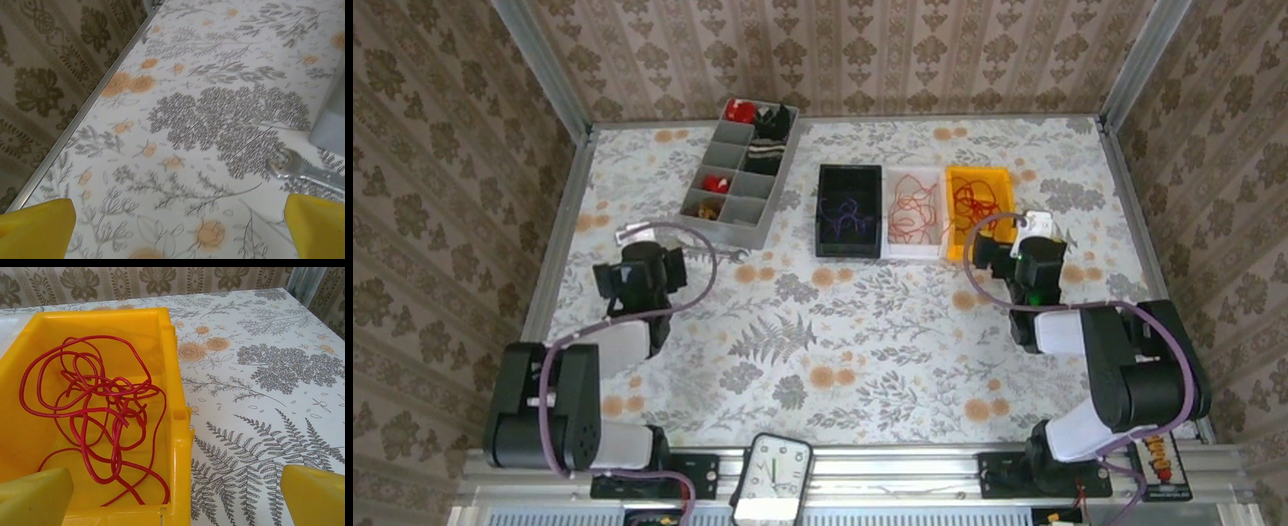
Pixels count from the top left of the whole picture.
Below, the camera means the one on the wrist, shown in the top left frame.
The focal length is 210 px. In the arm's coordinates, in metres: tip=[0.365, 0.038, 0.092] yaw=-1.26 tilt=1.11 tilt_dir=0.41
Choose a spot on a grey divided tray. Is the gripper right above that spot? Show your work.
Grey divided tray: pixel (330, 127)
Spot straight below the gripper: (199, 238)
Offset right in the picture ≈ 0.101 m
Offset up in the picture ≈ 0.059 m
Picture right, in the arm's axes = (cos(yaw), sin(yaw)) = (cos(-1.26), sin(-1.26)) = (0.306, -0.952)
Picture up, in the arm's axes = (-sin(yaw), cos(yaw)) = (0.952, 0.306)
Move = offset right · picture right + offset up · picture up = 0.101 · (0.306, -0.952) + 0.059 · (0.952, 0.306) = (0.087, -0.078) m
Target = tip + move = (0.365, 0.038) + (0.087, -0.078) = (0.452, -0.040) m
Distance to move = √(0.087² + (-0.078)²) = 0.117 m
Lined up (within 0.02 m)? 0.117 ≥ 0.02, so no
